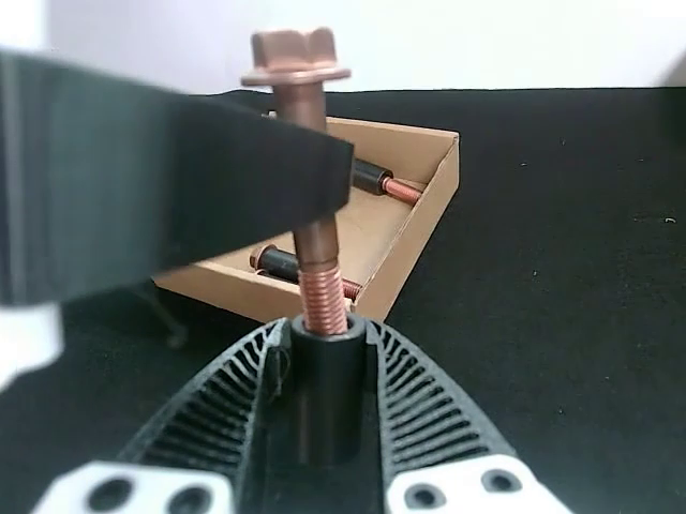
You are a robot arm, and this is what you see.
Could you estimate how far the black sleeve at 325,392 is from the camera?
4.7 in
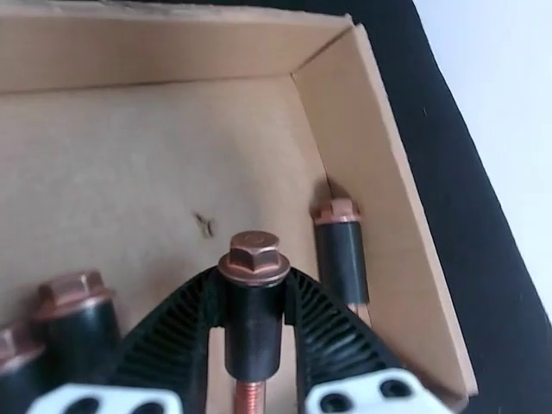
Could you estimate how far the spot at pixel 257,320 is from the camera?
4.5 in
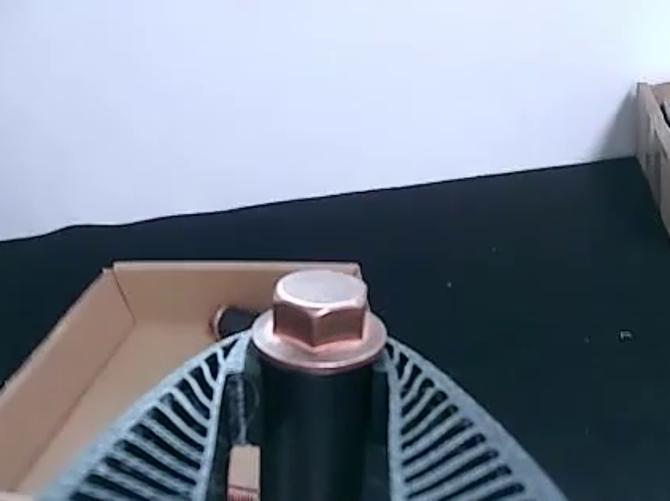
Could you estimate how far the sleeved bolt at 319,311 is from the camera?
4.5 in
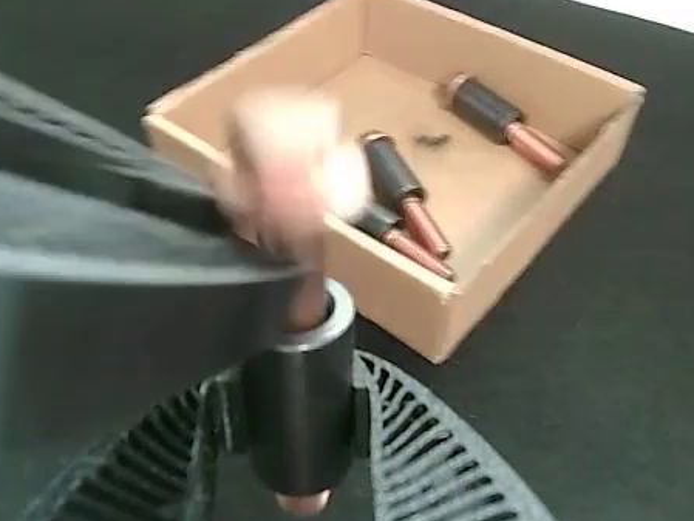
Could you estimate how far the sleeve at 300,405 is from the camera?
4.5 in
